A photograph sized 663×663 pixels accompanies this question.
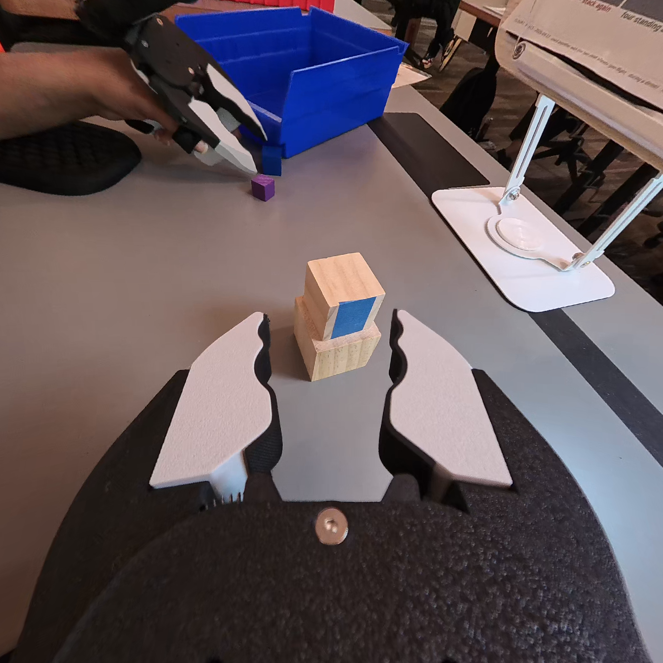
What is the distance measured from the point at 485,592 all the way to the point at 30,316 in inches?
12.97

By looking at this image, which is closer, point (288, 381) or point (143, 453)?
point (143, 453)

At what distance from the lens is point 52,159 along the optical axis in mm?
306

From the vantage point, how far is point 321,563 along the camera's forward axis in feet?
0.148

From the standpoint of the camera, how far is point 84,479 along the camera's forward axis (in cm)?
17.5

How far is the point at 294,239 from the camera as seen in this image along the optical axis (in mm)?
319

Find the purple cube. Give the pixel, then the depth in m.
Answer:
(263, 187), 0.333 m

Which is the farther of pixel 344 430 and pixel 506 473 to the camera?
pixel 344 430

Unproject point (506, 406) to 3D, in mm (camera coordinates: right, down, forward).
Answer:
(49, 21, 78)

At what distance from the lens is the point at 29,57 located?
0.863 ft

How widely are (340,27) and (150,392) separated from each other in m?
0.683

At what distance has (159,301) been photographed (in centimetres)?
25.1

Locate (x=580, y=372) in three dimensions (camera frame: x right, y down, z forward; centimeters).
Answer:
(24.5, 4.0, 27.3)

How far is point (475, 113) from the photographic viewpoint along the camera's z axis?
2099 mm

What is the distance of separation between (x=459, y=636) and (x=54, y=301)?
1.079ft

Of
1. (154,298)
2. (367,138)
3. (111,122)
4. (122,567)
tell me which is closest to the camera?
(122,567)

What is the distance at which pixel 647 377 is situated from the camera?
0.921 feet

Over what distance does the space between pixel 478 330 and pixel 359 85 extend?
0.413 metres
